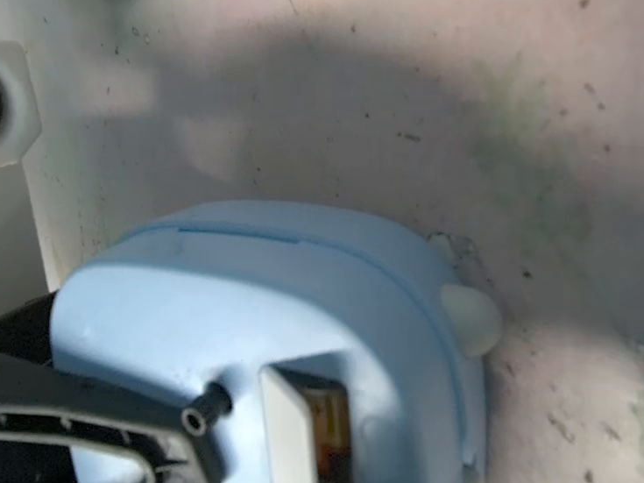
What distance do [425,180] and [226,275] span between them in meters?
0.047

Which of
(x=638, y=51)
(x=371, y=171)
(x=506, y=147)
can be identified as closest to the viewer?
(x=638, y=51)

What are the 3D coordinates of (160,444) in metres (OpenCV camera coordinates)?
(-0.032, 0.038, 0.122)

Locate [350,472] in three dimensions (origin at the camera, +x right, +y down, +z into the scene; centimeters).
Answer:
(0.5, 3.7, 10.5)

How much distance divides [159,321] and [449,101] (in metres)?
0.070

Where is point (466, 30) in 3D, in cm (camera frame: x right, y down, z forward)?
(2.7, -3.7, 10.9)

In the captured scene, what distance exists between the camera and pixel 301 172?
15.8 cm

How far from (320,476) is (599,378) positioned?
5.2cm

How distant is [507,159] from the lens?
0.361 feet

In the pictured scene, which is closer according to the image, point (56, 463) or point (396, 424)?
point (396, 424)

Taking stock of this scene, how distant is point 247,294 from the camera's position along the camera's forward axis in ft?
0.350

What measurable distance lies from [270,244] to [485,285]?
0.147ft

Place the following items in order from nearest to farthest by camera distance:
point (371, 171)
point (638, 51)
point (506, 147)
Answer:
point (638, 51) < point (506, 147) < point (371, 171)

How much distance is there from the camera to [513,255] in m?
0.115

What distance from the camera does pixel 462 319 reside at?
114 millimetres

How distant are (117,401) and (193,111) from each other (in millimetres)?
101

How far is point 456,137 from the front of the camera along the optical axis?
0.117 m

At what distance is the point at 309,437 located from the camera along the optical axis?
0.335ft

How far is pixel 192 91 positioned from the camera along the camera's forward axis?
0.628 feet

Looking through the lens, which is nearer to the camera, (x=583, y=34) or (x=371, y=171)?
(x=583, y=34)

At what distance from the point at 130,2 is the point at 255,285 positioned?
0.146 meters

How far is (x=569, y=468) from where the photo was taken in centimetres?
11.9
